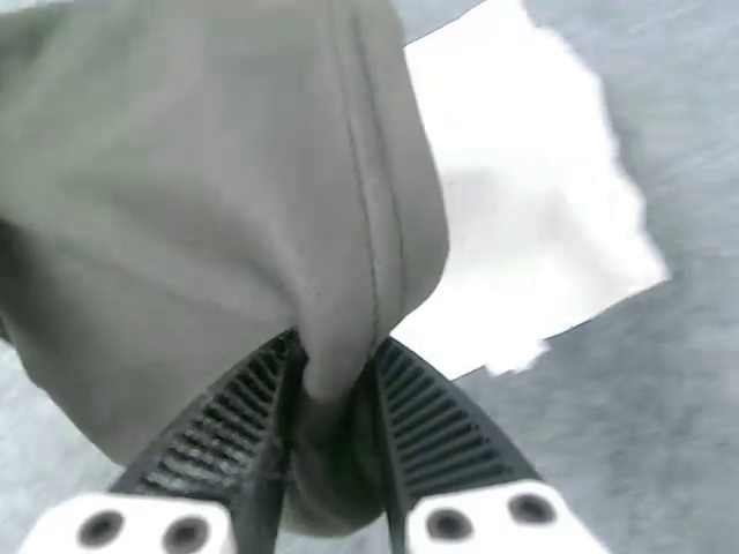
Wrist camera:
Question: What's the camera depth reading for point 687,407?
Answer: About 239 millimeters.

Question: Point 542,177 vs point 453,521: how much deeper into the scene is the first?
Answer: About 179 millimeters.

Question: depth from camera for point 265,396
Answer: About 104 millimeters.

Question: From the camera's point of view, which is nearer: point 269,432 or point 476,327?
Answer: Point 269,432.

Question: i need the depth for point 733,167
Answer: About 255 millimeters.

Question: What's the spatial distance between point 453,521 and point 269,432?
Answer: About 36 millimeters.

